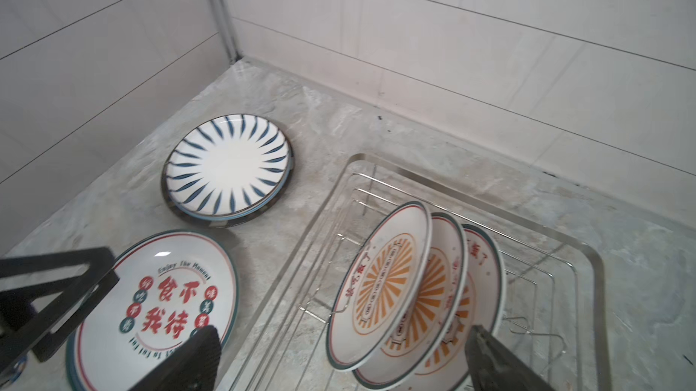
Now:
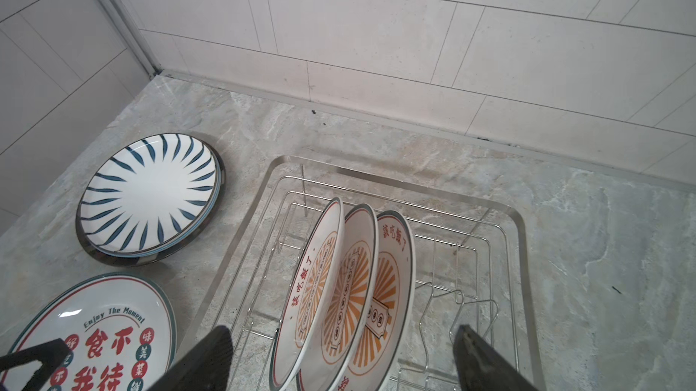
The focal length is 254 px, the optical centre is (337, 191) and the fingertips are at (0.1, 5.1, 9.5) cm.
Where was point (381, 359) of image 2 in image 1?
[449, 366]
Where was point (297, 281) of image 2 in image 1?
[352, 274]
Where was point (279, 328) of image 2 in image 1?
[332, 313]
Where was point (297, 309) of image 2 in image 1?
[353, 300]
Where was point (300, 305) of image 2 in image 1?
[356, 297]
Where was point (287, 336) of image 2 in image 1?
[343, 323]
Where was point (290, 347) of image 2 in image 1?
[349, 333]
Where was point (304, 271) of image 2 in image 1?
[360, 266]
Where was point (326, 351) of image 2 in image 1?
[385, 344]
